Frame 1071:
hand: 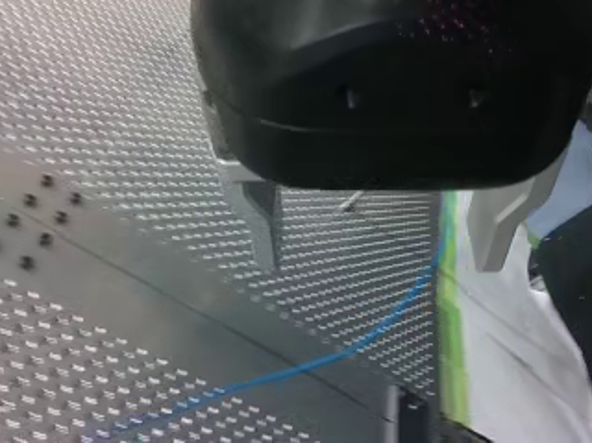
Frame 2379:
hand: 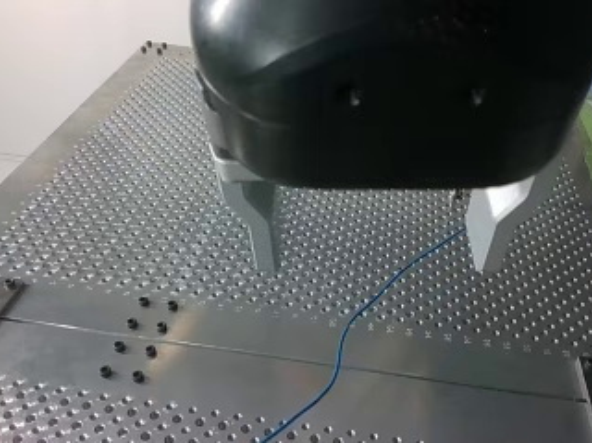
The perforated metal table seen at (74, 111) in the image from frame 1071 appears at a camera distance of 623 mm.
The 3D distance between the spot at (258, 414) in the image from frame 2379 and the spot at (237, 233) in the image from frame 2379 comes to 252 mm.
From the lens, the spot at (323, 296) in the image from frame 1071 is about 687 mm away.
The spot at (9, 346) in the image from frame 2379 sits 550 mm from the camera.
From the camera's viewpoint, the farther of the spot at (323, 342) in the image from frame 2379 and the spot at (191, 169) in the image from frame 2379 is the spot at (191, 169) in the image from frame 2379.
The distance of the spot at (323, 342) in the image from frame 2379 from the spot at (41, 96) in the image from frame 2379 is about 1591 mm.
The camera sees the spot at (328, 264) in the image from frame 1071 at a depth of 732 mm.
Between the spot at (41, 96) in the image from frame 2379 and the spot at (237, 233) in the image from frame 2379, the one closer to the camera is the spot at (237, 233) in the image from frame 2379.
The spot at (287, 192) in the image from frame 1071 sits 771 mm from the camera.
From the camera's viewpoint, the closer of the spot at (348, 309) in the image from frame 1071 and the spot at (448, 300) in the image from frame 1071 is the spot at (348, 309) in the image from frame 1071.
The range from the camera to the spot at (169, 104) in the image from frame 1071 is 730 mm.
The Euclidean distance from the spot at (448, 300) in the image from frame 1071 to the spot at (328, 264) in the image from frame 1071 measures 248 mm.
